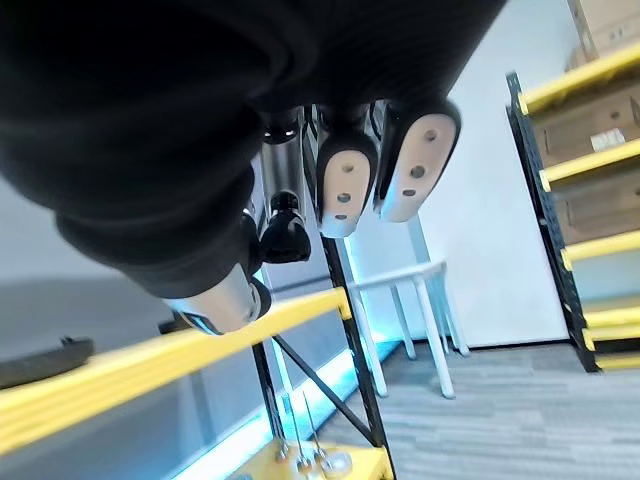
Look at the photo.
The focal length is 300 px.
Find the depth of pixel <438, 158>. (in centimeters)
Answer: Depth: 8.8 centimeters.
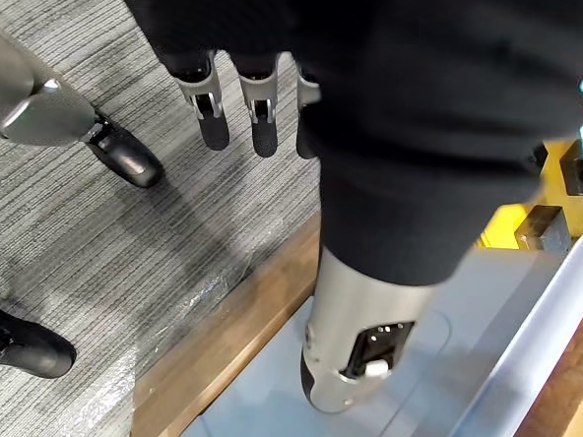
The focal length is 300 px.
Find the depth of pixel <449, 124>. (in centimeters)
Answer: Depth: 5.6 centimeters.
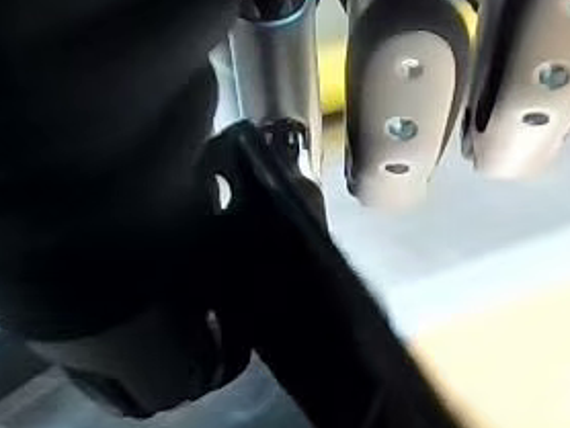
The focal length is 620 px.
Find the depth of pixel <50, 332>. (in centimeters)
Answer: Depth: 8.6 centimeters.
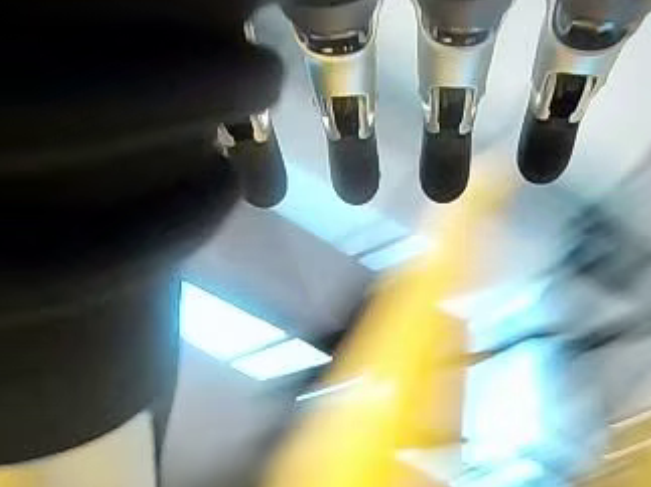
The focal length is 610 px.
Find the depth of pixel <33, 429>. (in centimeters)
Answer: Depth: 7.5 centimeters.
